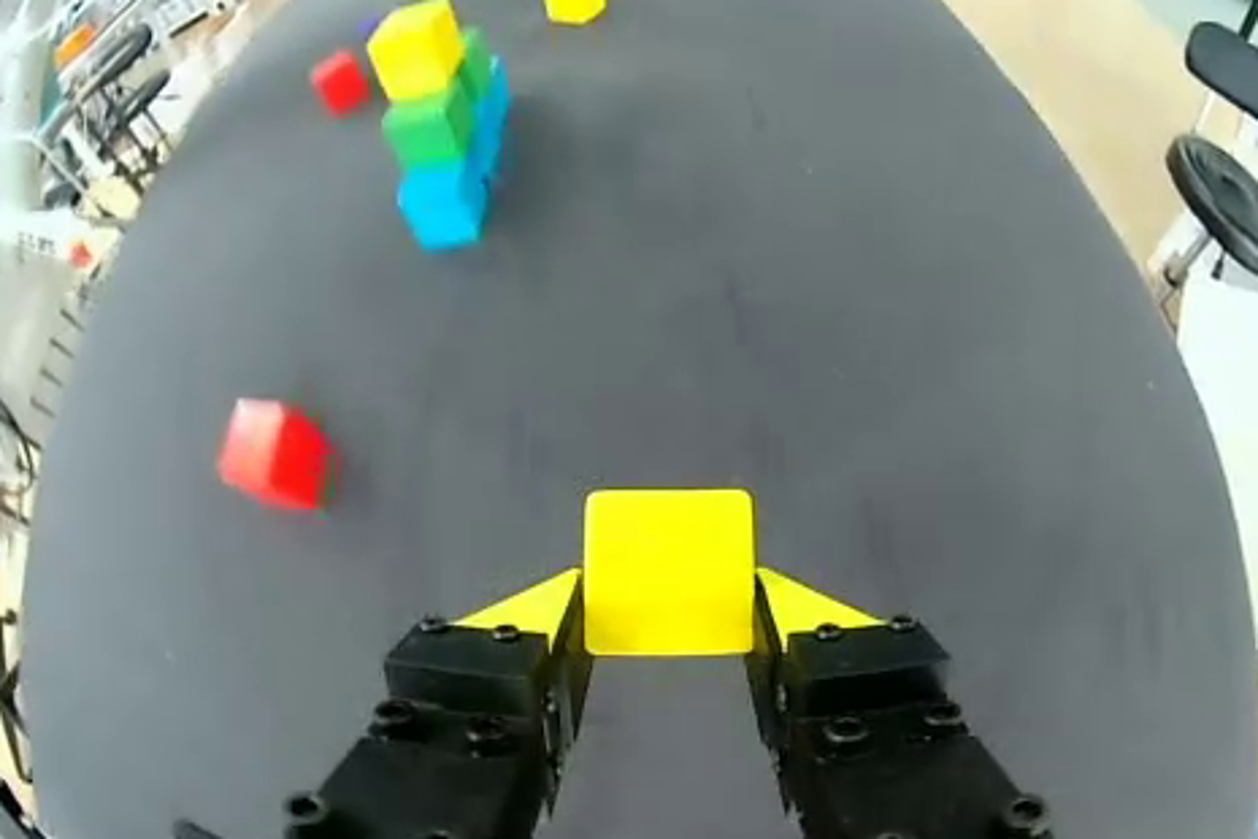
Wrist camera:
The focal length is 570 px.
<question>Ignore everything else; how wide is the held yellow cube? Measure in centimetres.</question>
<answer>3.2cm</answer>
<question>How far does the camera sit from the held yellow cube? Measure in centimetres.</question>
<answer>10.4cm</answer>
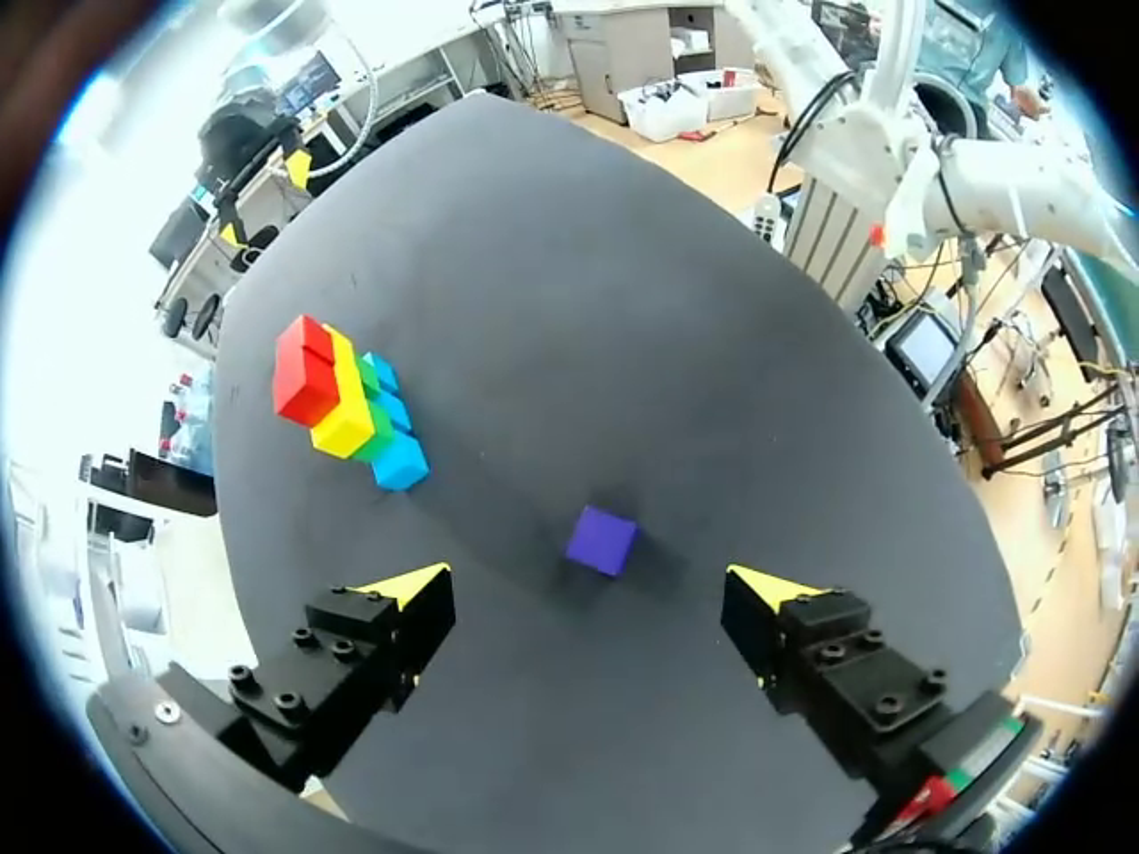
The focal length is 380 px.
<question>Ignore everything else; how wide is the purple cube? Measure in centimetres.</question>
<answer>3.1cm</answer>
<question>How far does the camera sit from the purple cube? Measure in centimetres.</question>
<answer>19.5cm</answer>
